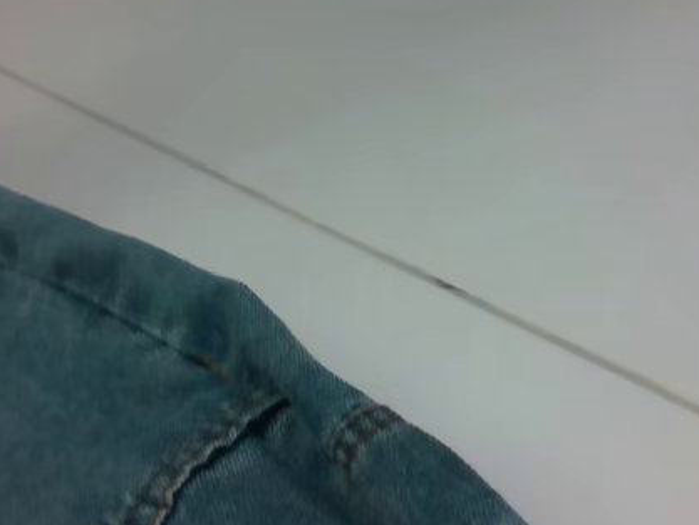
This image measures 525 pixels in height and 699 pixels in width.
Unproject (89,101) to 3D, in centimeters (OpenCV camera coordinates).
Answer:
(-13.8, -8.6, 54.0)

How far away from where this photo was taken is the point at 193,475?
331mm

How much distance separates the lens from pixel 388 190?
491mm

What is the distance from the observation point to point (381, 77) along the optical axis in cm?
58.4

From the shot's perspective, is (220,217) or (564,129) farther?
(564,129)

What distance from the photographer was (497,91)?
1.903ft

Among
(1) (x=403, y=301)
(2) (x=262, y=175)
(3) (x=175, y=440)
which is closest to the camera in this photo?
(3) (x=175, y=440)

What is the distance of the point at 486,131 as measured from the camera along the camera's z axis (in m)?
0.542

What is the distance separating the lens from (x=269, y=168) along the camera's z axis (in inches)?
19.65

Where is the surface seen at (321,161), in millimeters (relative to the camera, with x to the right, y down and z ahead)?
(-14, -51, 508)

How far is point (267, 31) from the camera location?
0.623 m

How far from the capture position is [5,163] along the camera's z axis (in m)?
0.489

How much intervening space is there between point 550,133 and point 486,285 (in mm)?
144

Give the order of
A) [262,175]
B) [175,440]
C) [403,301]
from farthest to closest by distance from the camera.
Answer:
1. [262,175]
2. [403,301]
3. [175,440]

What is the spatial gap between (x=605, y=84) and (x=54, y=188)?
0.320m

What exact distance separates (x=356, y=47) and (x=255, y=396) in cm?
31.5

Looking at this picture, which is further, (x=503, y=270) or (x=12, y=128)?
(x=12, y=128)

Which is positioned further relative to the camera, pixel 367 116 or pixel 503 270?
pixel 367 116

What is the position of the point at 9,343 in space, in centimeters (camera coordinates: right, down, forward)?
(-12.6, 3.0, 37.8)

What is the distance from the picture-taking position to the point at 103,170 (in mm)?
488

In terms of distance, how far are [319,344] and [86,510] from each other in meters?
0.115

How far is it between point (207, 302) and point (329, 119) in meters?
0.190

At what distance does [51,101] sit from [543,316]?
0.937 ft
